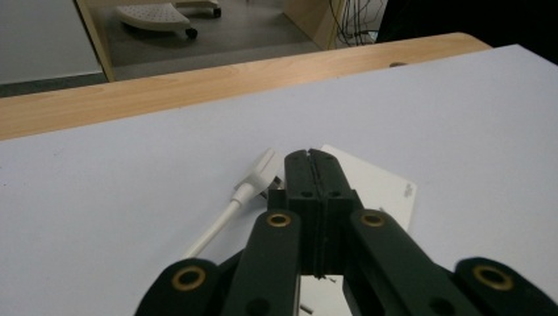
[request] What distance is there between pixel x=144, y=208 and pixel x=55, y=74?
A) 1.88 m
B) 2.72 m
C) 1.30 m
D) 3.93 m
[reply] C
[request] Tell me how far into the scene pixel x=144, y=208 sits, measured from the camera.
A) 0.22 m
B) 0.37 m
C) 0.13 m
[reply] A
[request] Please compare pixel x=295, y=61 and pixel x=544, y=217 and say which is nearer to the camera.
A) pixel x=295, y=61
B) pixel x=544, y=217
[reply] B
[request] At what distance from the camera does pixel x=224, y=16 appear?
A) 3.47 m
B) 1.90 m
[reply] B
